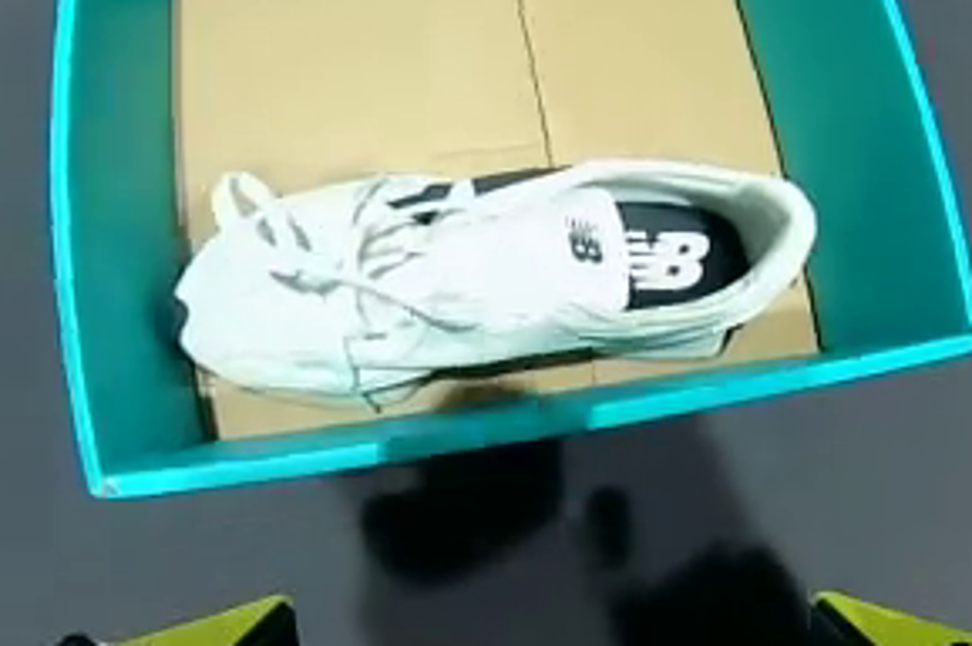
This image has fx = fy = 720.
What does the shoe at (341, 294) measure across in cm? Leave out the unit.

7.9

Give me the depth of the shoe at (341, 294). (Unit: cm) Leave out the unit.

28.4

How far into the scene is the insole at (684, 250), counting from the camera in cm? Leave out the unit.

34.5

